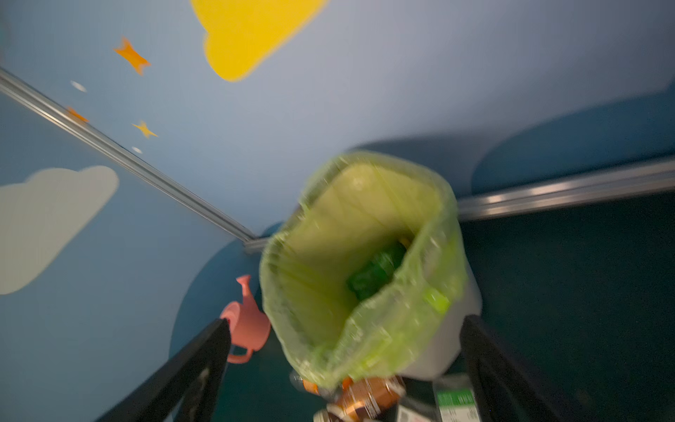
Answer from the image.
> How far must the jaws travel forward to reach the level of the green bottle at (373, 276)? (Unit: metres)
0.293 meters
> side-to-side offset of the green bottle at (373, 276) from fingertips
(Unit: metres)
0.074 meters right
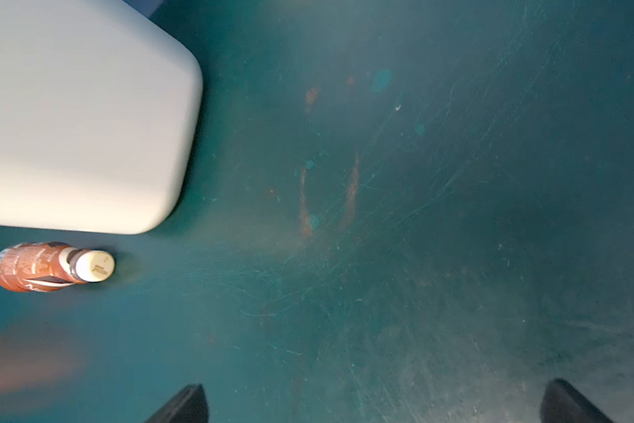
> How far must the jaws travel forward to reach the level of the white cap at (95, 262)? (Unit: metres)
0.256 meters
> side-to-side offset of the white cap at (95, 262) from fingertips
(Unit: metres)
0.297 meters left
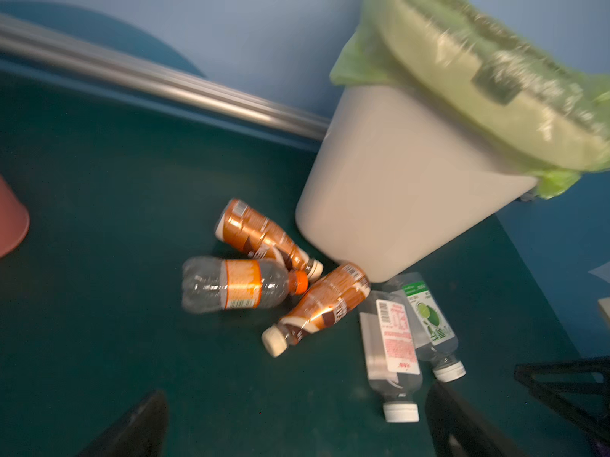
> How far must the jaws travel forward to reach the level of the bottle at (222, 284)? (Unit: metres)
0.181 meters
> side-to-side offset of the orange label at (243, 270) from fingertips
(Unit: metres)
0.056 meters left
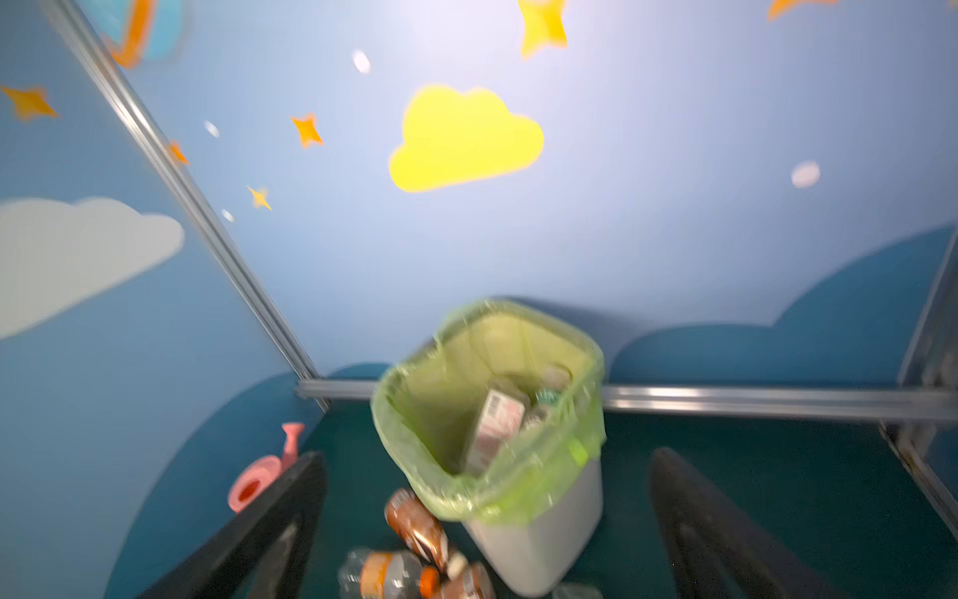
> How far must the jaws travel forward to reach the level of the bin at (527, 508)? (Unit: metres)
0.136 meters
> side-to-side offset of the bin at (527, 508) from fingertips
(Unit: metres)
0.047 meters right
